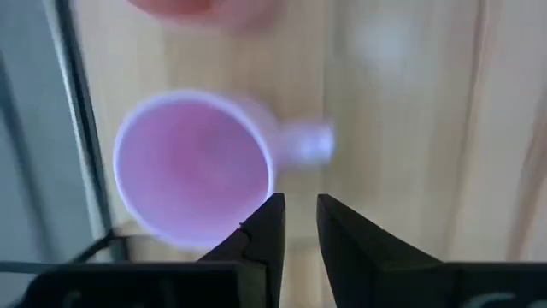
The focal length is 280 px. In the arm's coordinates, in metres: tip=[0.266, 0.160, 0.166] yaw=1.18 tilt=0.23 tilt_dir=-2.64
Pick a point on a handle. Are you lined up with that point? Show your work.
Handle: pixel (304, 143)
Spot straight below the gripper: (316, 146)
Offset right in the picture: about -0.011 m
Offset up in the picture: about 0.002 m
Picture right, in the arm's axes = (cos(yaw), sin(yaw)) = (cos(1.18), sin(1.18)) = (0.381, 0.925)
Picture up, in the arm's axes = (-sin(yaw), cos(yaw)) = (-0.925, 0.381)
Move = offset right * picture right + offset up * picture up = -0.011 * (0.381, 0.925) + 0.002 * (-0.925, 0.381) = (-0.006, -0.009) m
Target = tip + move = (0.266, 0.160) + (-0.006, -0.009) = (0.260, 0.151) m
Length of the move = sqrt((-0.006)^2 + (-0.009)^2) = 0.011 m
Lined up (within 0.02 m)? 0.011 < 0.02, so yes
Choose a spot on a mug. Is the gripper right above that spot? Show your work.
Mug: pixel (192, 167)
Spot straight below the gripper: (316, 146)
Offset right in the picture: about -0.113 m
Offset up in the picture: about -0.020 m
Picture right, in the arm's axes = (cos(yaw), sin(yaw)) = (cos(1.18), sin(1.18)) = (0.381, 0.925)
Picture up, in the arm's axes = (-sin(yaw), cos(yaw)) = (-0.925, 0.381)
Move = offset right * picture right + offset up * picture up = -0.113 * (0.381, 0.925) + (-0.020) * (-0.925, 0.381) = (-0.025, -0.112) m
Target = tip + move = (0.266, 0.160) + (-0.025, -0.112) = (0.241, 0.048) m
Length of the move = sqrt((-0.025)^2 + (-0.112)^2) = 0.115 m
Lined up (within 0.02 m)? 0.115 >= 0.02, so no
